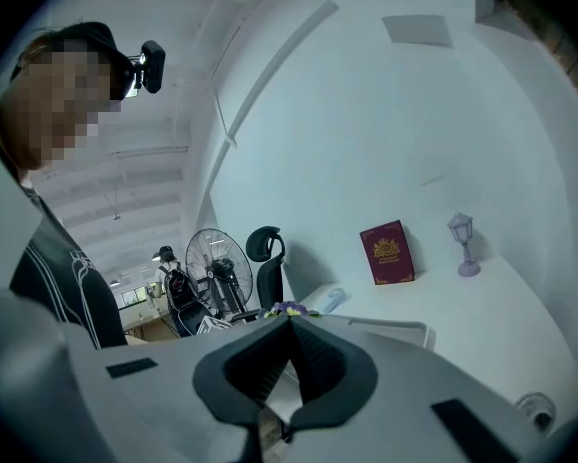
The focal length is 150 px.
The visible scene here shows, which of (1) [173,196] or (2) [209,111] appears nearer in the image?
(2) [209,111]

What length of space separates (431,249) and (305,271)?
648 mm

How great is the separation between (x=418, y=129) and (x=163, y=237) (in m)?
5.999

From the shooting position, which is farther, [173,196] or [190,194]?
[173,196]

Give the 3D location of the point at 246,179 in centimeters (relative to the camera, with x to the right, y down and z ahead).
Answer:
(-33.6, -41.1, 114.3)

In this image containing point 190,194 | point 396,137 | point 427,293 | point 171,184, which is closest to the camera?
point 427,293

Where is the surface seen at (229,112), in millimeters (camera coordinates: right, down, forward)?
(-511, -1016, 1060)

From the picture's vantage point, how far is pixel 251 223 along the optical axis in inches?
48.10

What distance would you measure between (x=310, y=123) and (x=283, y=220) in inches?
21.83

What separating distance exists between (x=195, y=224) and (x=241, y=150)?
226.7 cm

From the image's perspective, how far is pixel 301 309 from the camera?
286 millimetres

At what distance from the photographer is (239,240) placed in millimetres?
1471

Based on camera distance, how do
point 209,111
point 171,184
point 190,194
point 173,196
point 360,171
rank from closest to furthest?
point 360,171, point 209,111, point 190,194, point 171,184, point 173,196

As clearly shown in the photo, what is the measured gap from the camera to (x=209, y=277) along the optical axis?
1231 millimetres

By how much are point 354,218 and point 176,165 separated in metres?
3.744

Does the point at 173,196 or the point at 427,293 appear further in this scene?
the point at 173,196

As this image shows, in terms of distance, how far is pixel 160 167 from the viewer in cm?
256.0

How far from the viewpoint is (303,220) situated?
2.660 ft

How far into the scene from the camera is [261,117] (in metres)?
0.870

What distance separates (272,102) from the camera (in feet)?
2.530

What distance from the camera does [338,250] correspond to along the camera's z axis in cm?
68.8

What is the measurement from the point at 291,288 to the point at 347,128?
985mm

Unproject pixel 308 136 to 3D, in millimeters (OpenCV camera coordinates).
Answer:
(92, -462, 664)
